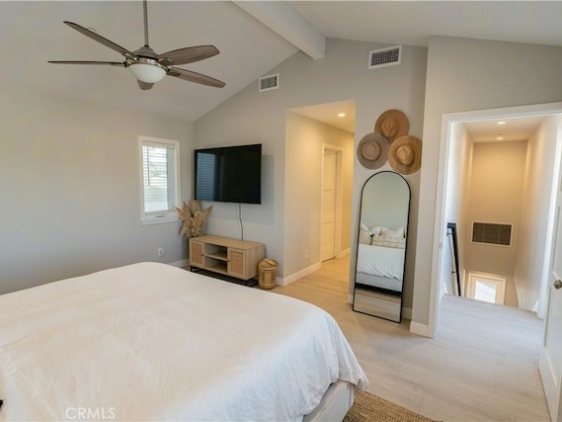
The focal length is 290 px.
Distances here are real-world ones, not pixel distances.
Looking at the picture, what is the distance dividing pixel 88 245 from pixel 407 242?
155 inches

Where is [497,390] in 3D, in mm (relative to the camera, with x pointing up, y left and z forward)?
(-1314, -1580, 2109)

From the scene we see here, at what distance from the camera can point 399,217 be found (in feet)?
10.5

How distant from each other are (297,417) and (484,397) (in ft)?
5.17

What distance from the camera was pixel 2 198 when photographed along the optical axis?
306 cm

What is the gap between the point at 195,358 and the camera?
4.18 feet

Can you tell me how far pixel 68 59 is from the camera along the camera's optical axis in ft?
9.58

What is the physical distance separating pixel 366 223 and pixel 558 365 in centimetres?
194

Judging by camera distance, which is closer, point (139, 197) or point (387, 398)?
point (387, 398)

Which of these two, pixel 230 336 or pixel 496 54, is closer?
pixel 230 336

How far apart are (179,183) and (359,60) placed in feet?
10.7

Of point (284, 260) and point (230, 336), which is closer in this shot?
point (230, 336)

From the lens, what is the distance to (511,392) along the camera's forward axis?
2.09 meters

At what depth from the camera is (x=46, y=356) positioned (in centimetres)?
129

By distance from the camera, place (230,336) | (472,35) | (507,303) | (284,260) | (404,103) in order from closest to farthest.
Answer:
(230,336)
(472,35)
(404,103)
(284,260)
(507,303)

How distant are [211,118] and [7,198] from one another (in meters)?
2.78

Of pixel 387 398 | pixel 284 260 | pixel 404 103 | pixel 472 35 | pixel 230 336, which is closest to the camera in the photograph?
pixel 230 336

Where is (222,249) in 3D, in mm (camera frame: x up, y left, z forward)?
(-623, 944, 4696)

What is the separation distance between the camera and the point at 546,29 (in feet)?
6.40

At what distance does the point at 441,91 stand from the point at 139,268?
3.11 m

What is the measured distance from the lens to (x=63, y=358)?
1273 millimetres

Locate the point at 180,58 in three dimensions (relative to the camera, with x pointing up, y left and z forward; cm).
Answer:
(103, 68, 196)

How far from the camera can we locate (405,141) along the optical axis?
10.1 feet
